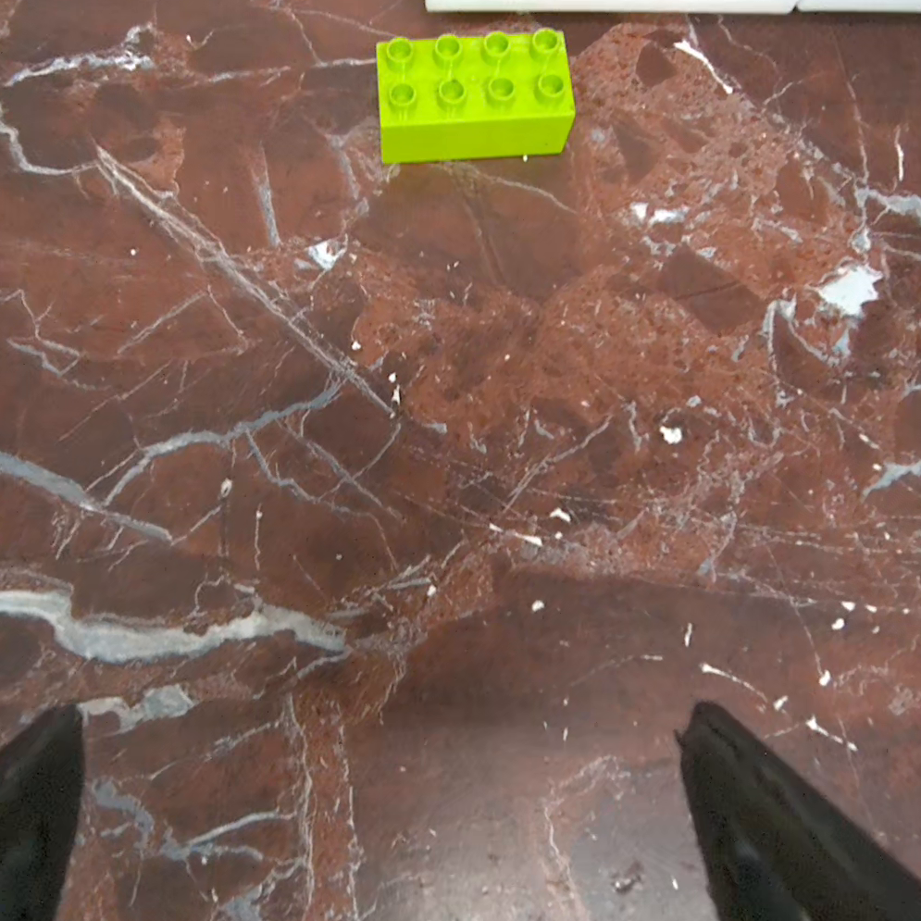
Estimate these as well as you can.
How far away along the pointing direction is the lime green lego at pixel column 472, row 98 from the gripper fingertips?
~0.161 m
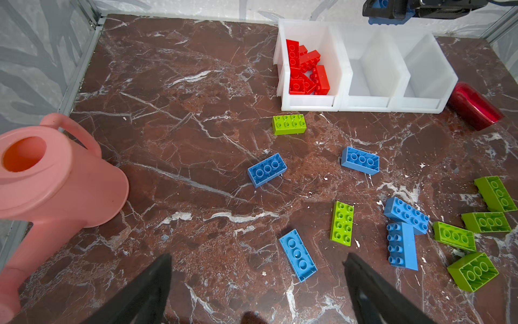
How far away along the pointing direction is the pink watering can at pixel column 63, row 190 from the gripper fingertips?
~0.102 m
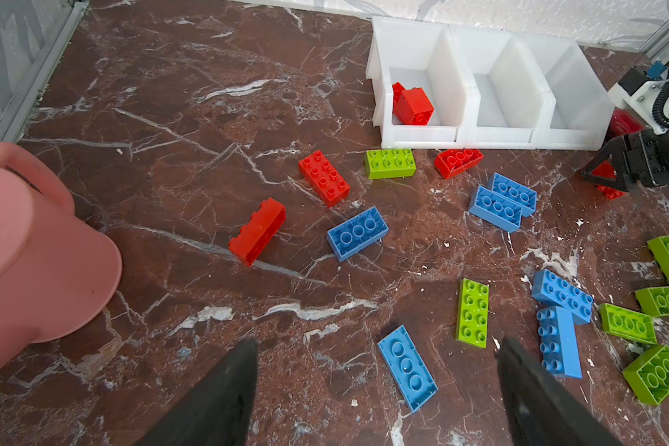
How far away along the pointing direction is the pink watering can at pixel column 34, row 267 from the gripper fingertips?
~0.099 m
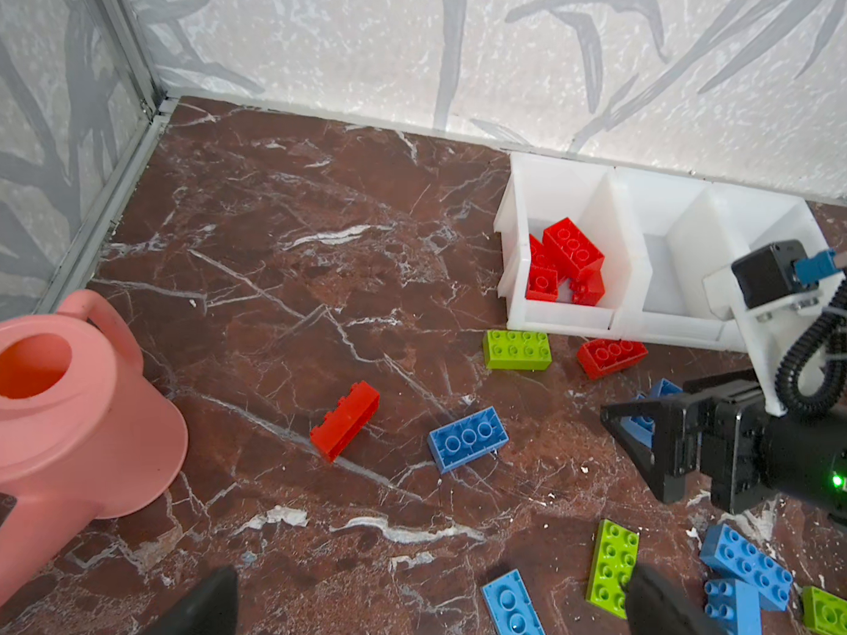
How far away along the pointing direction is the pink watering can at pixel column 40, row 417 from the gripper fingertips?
~0.125 m
